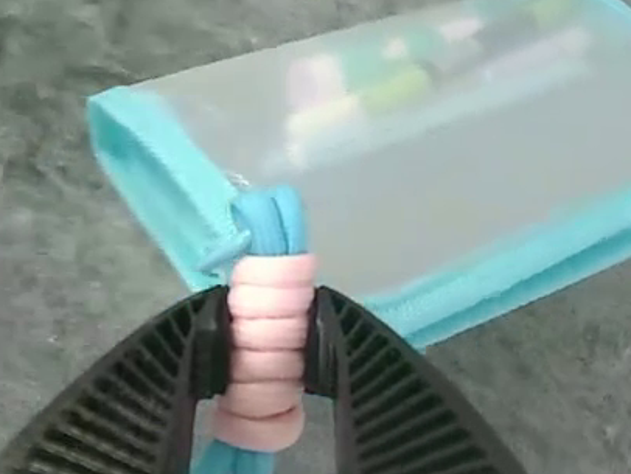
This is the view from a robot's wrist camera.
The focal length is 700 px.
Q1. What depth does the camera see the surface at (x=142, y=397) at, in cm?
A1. Approximately 10.2 cm

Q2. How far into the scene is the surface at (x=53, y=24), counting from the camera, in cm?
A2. Approximately 26.4 cm

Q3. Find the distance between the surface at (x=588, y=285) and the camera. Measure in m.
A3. Approximately 0.305 m

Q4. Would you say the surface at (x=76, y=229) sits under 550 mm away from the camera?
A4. Yes

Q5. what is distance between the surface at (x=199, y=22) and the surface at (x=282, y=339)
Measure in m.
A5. Approximately 0.184 m

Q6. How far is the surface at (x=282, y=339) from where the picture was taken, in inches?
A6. Approximately 5.1 in

